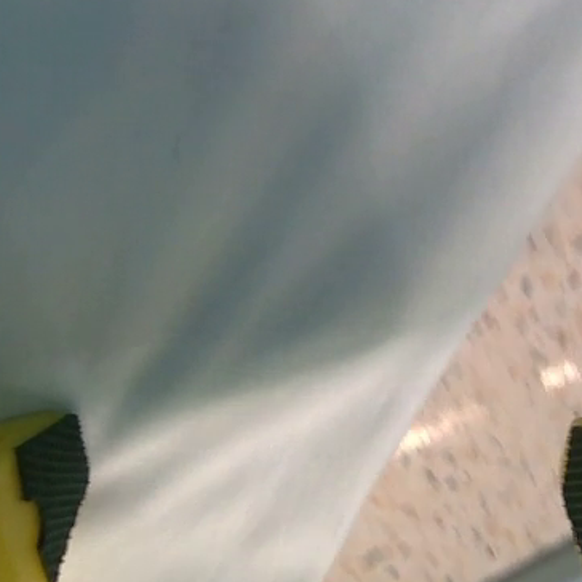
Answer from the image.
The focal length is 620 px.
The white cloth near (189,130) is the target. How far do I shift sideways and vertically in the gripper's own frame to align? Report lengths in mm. left: 18 millimeters, then up: 44 millimeters
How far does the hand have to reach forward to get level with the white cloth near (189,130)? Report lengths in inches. 0.6 inches
